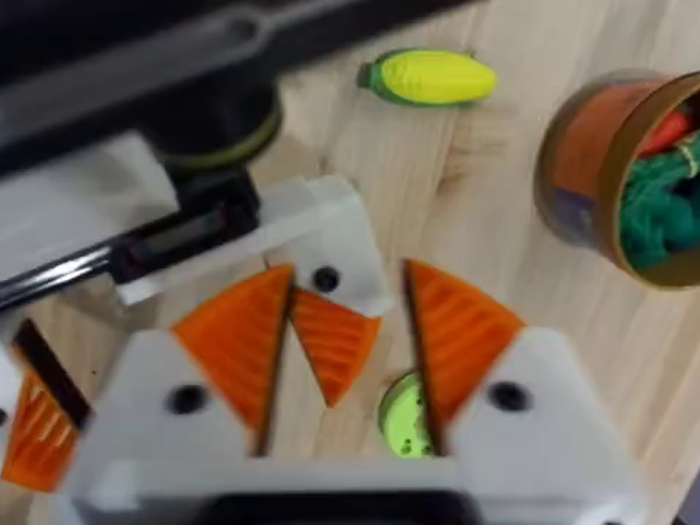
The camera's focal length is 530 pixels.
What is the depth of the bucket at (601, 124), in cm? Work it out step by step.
True size: about 13.6 cm
Edge pixels: (665, 76), (665, 288)
Size in the image = 288 - 76 = 212 px
Distance = focal length * true size / size in the image = 530 * 13.6 / 212 = 34.0 cm
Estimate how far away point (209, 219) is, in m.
0.165
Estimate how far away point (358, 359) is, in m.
0.224
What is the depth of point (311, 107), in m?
0.353
